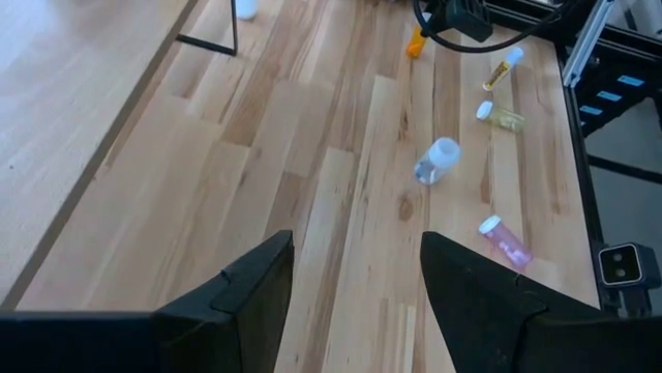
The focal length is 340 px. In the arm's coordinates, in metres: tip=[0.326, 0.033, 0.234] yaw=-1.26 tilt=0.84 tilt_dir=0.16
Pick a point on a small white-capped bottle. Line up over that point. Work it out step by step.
Small white-capped bottle: pixel (440, 159)
Spot straight below the gripper: (301, 325)
Offset right in the picture ~ 0.145 m
Offset up in the picture ~ 0.173 m
Picture right, in the arm's axes = (cos(yaw), sin(yaw)) = (cos(-1.26), sin(-1.26)) = (0.306, -0.952)
Picture up, in the arm's axes = (-sin(yaw), cos(yaw)) = (0.952, 0.306)
Move = offset right * picture right + offset up * picture up = 0.145 * (0.306, -0.952) + 0.173 * (0.952, 0.306) = (0.209, -0.085) m
Target = tip + move = (0.326, 0.033) + (0.209, -0.085) = (0.535, -0.052) m
Distance to move = sqrt(0.209**2 + (-0.085)**2) = 0.226 m
Lined up before moving (within 0.02 m)? 0.226 >= 0.02, so no
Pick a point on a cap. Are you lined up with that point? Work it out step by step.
Cap: pixel (492, 221)
Spot straight below the gripper: (301, 325)
Offset right in the picture ~ 0.222 m
Offset up in the picture ~ 0.118 m
Picture right, in the arm's axes = (cos(yaw), sin(yaw)) = (cos(-1.26), sin(-1.26)) = (0.306, -0.952)
Picture up, in the arm's axes = (-sin(yaw), cos(yaw)) = (0.952, 0.306)
Move = offset right * picture right + offset up * picture up = 0.222 * (0.306, -0.952) + 0.118 * (0.952, 0.306) = (0.180, -0.175) m
Target = tip + move = (0.326, 0.033) + (0.180, -0.175) = (0.506, -0.142) m
Distance to move = sqrt(0.180**2 + (-0.175)**2) = 0.251 m
Lined up (within 0.02 m)? 0.251 >= 0.02, so no
